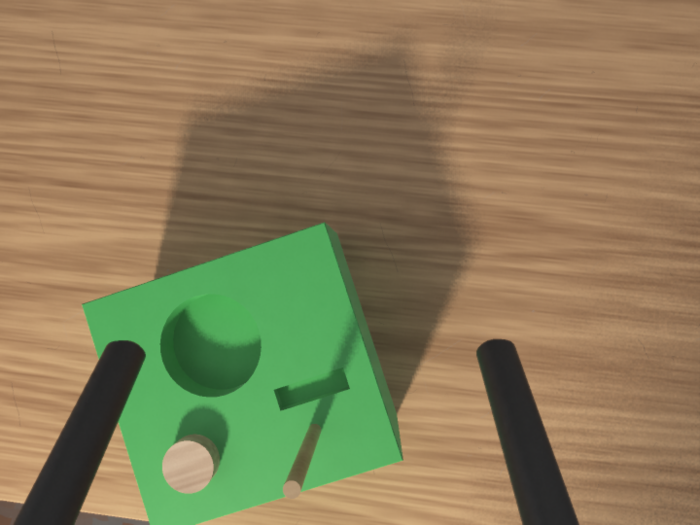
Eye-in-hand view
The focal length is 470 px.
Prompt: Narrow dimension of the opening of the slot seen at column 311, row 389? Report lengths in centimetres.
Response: 1.1 centimetres.

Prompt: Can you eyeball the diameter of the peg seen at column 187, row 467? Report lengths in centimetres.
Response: 2.4 centimetres.

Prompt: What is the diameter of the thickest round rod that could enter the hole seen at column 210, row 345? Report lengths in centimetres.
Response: 5.0 centimetres.

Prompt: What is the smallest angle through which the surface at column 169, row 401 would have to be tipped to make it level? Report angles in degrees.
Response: 0°.

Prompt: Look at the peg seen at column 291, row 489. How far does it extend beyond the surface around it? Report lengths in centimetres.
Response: 6.1 centimetres.

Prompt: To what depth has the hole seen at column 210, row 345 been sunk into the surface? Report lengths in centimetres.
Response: 1.5 centimetres.

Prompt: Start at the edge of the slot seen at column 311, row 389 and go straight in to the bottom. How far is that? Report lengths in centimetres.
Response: 0.6 centimetres.

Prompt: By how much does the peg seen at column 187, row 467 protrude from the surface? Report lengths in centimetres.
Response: 0.9 centimetres.

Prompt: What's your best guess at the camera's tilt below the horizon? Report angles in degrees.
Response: 87°.

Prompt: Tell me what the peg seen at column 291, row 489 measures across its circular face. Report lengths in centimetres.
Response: 0.6 centimetres.

